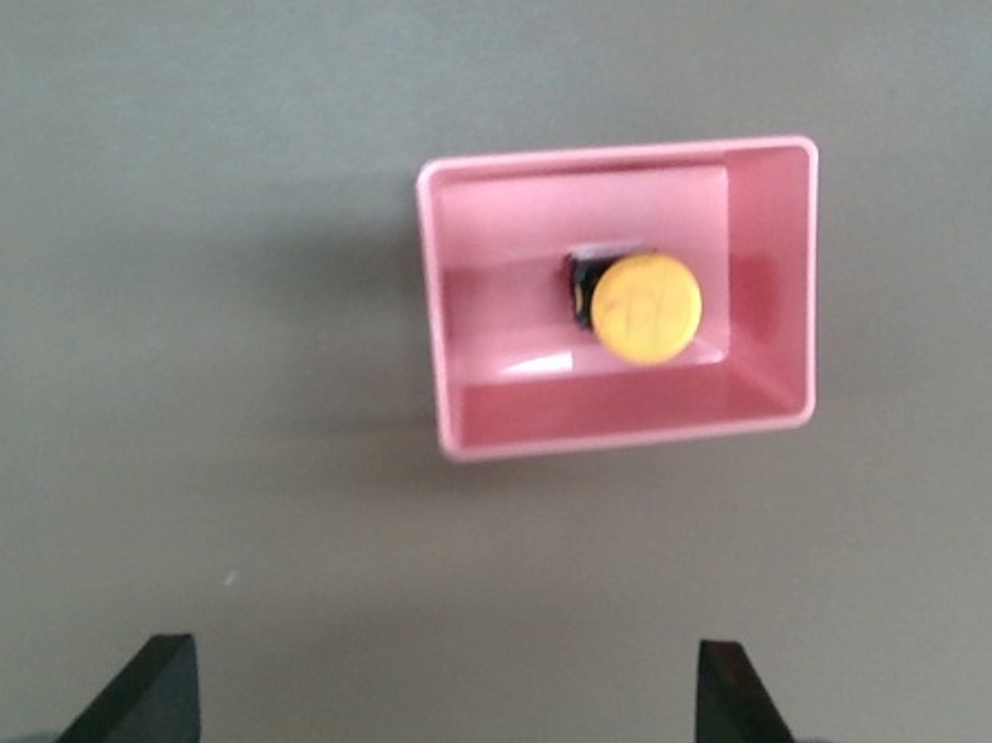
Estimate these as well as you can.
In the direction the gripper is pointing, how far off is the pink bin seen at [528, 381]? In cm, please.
22.2

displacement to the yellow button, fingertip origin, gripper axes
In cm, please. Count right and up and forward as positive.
[+5.9, +5.8, +14.2]

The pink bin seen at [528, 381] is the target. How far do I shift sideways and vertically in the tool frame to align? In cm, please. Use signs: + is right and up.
[+2.1, +2.1]

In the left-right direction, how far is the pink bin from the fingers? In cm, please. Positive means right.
+2.1

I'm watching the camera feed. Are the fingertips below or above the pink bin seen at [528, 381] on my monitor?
below

